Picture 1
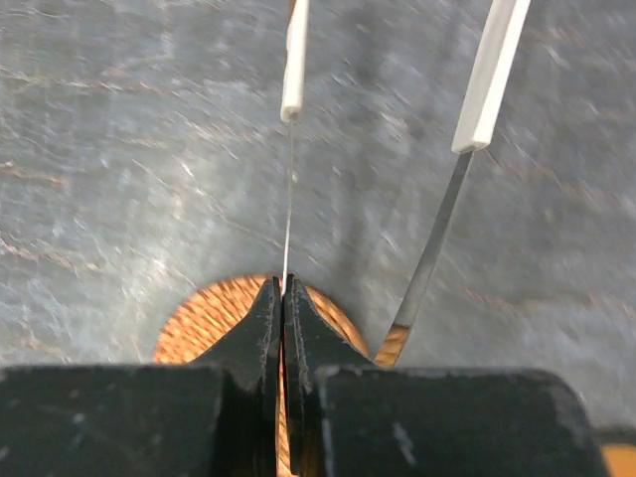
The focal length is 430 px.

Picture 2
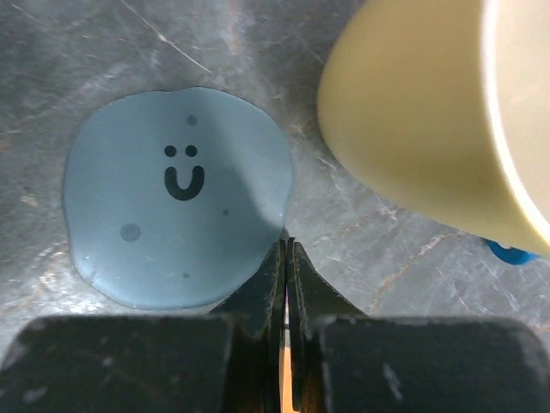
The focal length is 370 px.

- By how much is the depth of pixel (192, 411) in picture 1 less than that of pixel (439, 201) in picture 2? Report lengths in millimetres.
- 47 mm
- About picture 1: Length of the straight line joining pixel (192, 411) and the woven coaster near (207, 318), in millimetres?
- 176 mm
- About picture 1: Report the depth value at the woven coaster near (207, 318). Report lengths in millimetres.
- 201 mm
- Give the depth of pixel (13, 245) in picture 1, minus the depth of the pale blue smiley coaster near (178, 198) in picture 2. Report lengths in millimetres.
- 63 mm
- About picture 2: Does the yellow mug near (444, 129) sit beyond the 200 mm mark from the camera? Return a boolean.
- false
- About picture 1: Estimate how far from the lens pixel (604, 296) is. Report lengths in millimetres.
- 204 mm
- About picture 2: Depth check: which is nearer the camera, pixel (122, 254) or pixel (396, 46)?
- pixel (396, 46)
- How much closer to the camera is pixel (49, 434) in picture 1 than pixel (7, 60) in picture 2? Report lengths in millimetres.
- 94 mm
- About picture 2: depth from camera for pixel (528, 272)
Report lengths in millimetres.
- 192 mm
